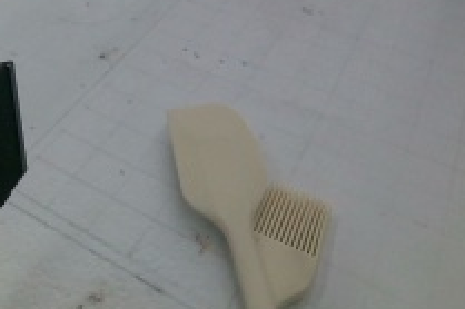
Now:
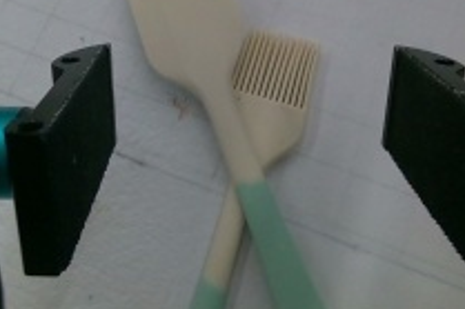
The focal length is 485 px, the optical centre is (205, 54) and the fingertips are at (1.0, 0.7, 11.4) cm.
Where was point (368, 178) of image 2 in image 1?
out of view
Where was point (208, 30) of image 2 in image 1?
[237, 175]
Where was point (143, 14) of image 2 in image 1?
[183, 155]
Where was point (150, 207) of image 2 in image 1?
out of view
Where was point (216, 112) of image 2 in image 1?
[238, 246]
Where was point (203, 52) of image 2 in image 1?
[231, 194]
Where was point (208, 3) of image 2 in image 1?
[239, 153]
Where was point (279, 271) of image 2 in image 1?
out of view
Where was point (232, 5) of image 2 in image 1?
[259, 158]
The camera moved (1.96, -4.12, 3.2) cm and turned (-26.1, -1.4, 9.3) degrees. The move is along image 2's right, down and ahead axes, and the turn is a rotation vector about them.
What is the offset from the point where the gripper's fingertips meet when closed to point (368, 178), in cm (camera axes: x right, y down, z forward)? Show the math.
In image 1: out of view, so can't triangulate
Estimated depth ≈ 18.0 cm
Right of the camera = (x - centre x) · depth / focal length = (368 - 205) · 18.0 / 485 = 6.0 cm
Down from the camera = (y - centre y) · depth / focal length = (178 - 54) · 18.0 / 485 = 4.6 cm
From the fingertips = (right, down, depth) - fingertips = (6.0, 4.6, 18.0) - (1.0, 0.7, 11.4) = (5.0, 3.9, 6.6) cm
Between the fingers? no
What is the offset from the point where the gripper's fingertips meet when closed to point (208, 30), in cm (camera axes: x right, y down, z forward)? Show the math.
In image 1: (237, 175)
Lens distortion: small
With the camera's turn undone = (237, 175) rotated by (26.1, 1.4, -9.3) degrees = (250, -57)
Disparity in y = -57 - 30 = -87 px
Pixels from centre = -57 - 54 = -111 px
Depth = (focal length · move down - pixels from centre · move ahead) / disparity = (485 · (-4.12) - (-111) · 3.2) / (-87) = (-1998.2 - (-355.2)) / (-87) = -1643 / (-87) = 18.9 cm
Right of the camera = (x - centre x) · depth / focal length = (208 - 205) · 18.9 / 485 = 0.1 cm
Down from the camera = (y - centre y) · depth / focal length = (30 - 54) · 18.9 / 485 = -0.9 cm
From the fingertips = (right, down, depth) - fingertips = (0.1, -0.9, 18.9) - (1.0, 0.7, 11.4) = (-0.9, -1.6, 7.5) cm
Between the fingers? no
